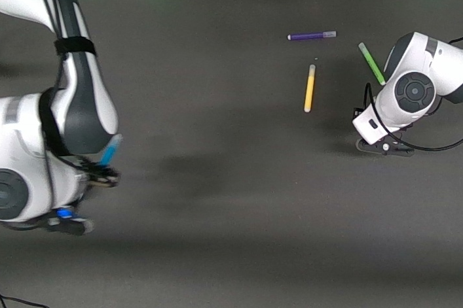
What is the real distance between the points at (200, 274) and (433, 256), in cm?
53.4
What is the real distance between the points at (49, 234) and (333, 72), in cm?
80.5
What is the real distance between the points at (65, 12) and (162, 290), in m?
0.665
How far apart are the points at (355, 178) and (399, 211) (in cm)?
12.5
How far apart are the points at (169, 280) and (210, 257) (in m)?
0.103
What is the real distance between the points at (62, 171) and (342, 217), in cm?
62.2
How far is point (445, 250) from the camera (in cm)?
97.2
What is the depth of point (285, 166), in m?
1.058
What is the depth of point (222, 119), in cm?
110.6
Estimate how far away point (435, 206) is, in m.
1.008
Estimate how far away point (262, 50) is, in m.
1.172
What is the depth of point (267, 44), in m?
1.179
